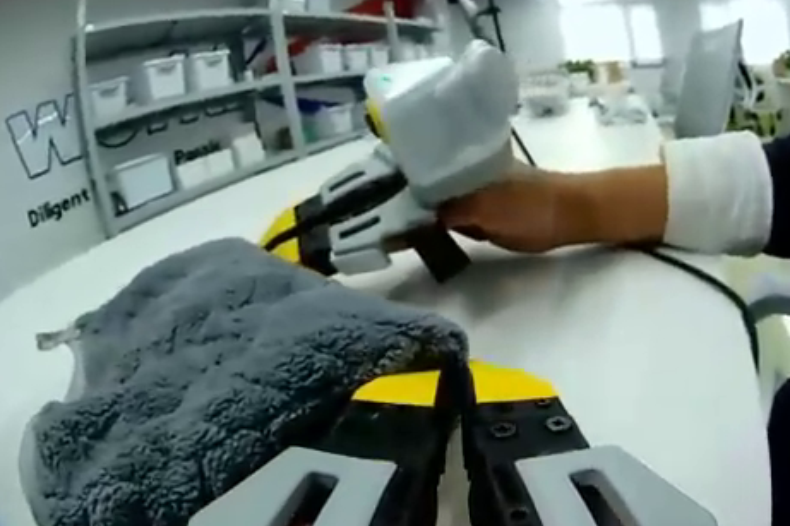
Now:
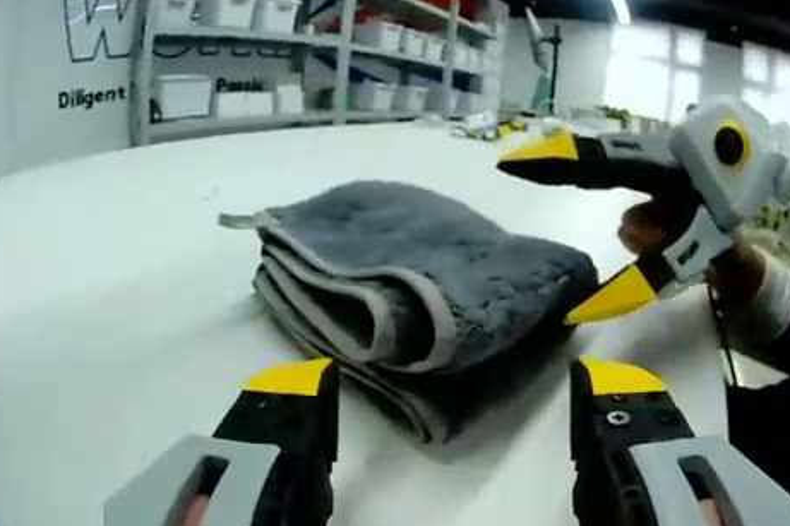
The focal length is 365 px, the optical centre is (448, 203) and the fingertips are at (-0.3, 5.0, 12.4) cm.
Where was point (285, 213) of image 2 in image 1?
[90, 319]
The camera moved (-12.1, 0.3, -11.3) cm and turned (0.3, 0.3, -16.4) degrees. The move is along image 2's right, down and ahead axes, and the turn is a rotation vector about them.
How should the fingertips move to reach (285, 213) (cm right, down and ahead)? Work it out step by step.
Same point in image 1: (90, 319)
Lens distortion: too large to triangulate
Estimated depth: about 23.3 cm
Right of the camera: about -11.3 cm
Down from the camera: about 0.7 cm
From the fingertips = (right, down, depth) - fingertips = (-11.3, 0.7, 23.3) - (-0.3, 5.0, 12.4) = (-11.0, -4.3, 10.9) cm
Between the fingers? no
